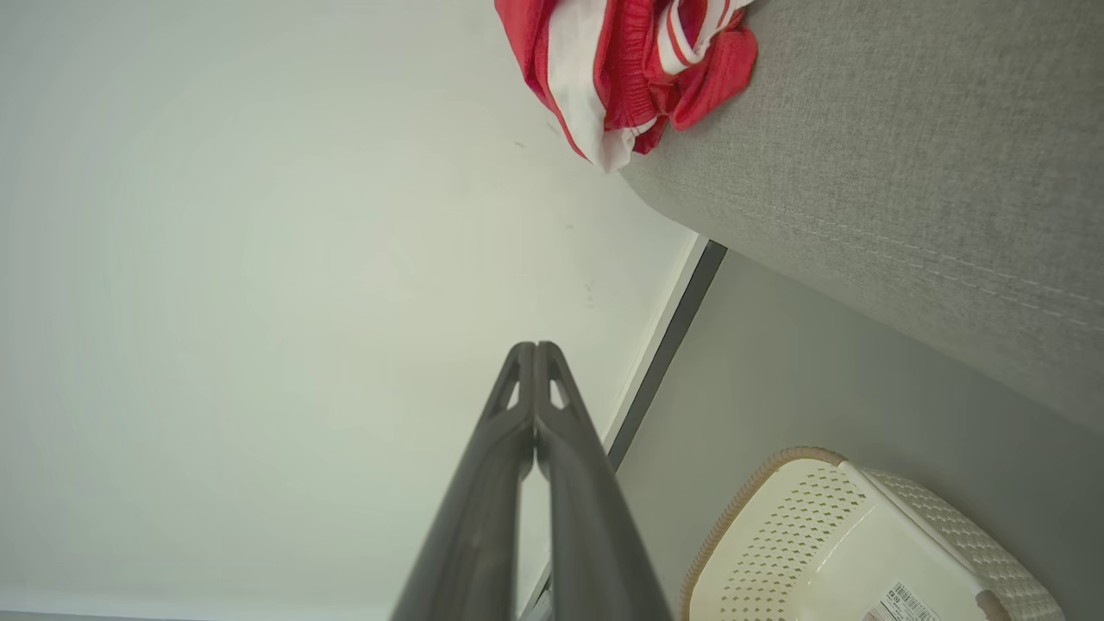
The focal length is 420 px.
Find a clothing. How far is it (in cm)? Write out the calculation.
Position in the image: (634, 63)
Edges: (529, 85), (745, 85)
Apparent size = 745 - 529 = 216 px
Physical size ~ 13.2 cm
Depth = focal length * physical size / apparent size = 420 * 13.2 / 216 = 25.7 cm
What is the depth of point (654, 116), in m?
0.266
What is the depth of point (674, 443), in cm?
77.5
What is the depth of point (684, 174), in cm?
30.7
